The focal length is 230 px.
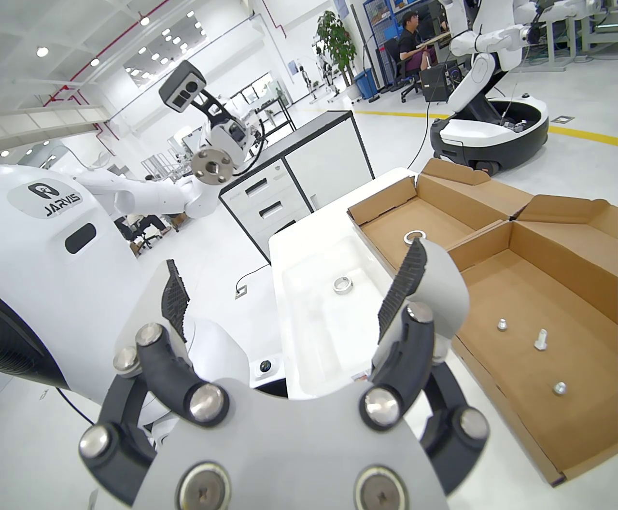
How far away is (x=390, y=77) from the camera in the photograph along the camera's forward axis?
462.2 cm

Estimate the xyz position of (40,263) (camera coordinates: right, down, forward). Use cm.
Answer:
(-32.0, 2.0, 27.7)

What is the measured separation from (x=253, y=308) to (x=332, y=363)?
157.6 cm

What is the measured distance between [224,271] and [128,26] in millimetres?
6344

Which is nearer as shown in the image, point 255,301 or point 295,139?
point 295,139

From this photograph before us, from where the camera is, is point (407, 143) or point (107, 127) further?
point (107, 127)

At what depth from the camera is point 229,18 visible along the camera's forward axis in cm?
508.4

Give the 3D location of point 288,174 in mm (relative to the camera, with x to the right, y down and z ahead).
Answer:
(-41, -350, 1102)

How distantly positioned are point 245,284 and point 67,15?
5.847 metres

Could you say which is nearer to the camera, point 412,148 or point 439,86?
point 412,148

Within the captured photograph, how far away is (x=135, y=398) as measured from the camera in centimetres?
7.1

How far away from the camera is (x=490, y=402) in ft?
0.936

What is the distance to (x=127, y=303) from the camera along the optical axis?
390 mm

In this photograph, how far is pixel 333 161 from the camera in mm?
1110

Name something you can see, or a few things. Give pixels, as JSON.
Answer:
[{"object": "steel ring", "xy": [415, 233]}]

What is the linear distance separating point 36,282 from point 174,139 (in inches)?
266.19

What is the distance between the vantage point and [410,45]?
138.52 inches

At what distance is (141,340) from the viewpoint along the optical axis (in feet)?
0.239
